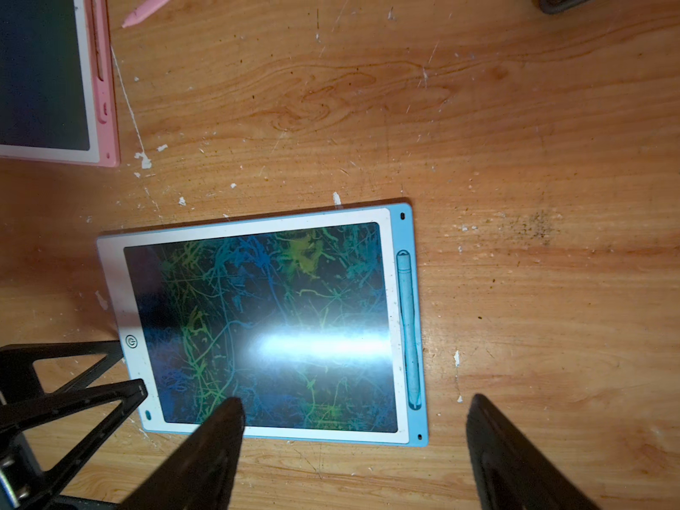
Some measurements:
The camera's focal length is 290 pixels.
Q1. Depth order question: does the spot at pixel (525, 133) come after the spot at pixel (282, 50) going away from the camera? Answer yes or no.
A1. No.

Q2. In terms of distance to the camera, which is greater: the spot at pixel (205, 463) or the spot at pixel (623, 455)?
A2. The spot at pixel (623, 455).

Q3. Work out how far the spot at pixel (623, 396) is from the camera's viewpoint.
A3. 0.193 meters.

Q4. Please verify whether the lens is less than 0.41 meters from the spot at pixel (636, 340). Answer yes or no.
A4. Yes.

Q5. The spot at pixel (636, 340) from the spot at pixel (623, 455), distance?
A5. 0.086 meters.

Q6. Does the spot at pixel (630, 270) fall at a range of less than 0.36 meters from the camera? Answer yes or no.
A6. Yes.

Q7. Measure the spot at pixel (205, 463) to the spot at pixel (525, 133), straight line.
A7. 0.224 meters.

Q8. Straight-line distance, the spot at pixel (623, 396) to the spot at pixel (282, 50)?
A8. 0.337 meters.

